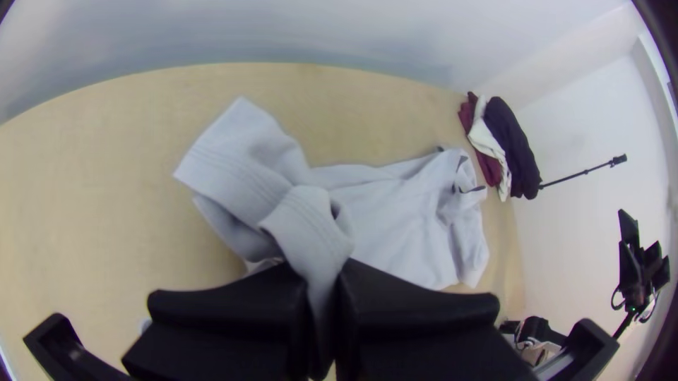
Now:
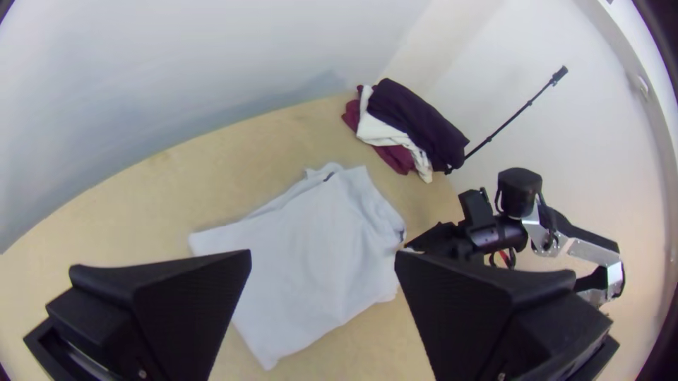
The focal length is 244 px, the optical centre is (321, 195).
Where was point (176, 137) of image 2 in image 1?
[301, 60]
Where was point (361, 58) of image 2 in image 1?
[473, 68]
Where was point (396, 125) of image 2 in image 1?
[499, 141]
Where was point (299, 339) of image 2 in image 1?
hidden
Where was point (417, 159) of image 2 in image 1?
[504, 177]
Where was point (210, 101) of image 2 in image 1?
[351, 42]
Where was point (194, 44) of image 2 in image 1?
out of view
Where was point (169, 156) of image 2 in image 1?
[319, 72]
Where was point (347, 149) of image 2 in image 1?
[459, 143]
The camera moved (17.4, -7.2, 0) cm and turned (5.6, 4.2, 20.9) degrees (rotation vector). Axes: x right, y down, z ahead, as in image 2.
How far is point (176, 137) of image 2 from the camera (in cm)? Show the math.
Same point in image 1: (301, 60)
Lens distortion: too large to triangulate
Depth by eye: about 50.5 cm
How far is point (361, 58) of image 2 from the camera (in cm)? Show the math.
Same point in image 1: (473, 68)
Lens distortion: too large to triangulate
Depth by eye: about 75.9 cm
